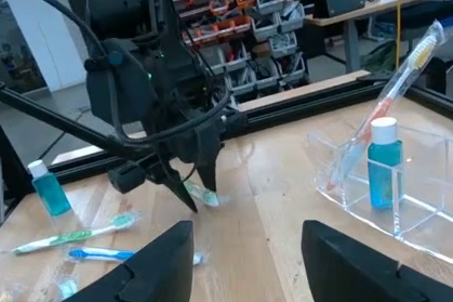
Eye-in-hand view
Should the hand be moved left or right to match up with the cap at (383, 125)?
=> right
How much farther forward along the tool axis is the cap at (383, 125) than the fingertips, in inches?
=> 9.0
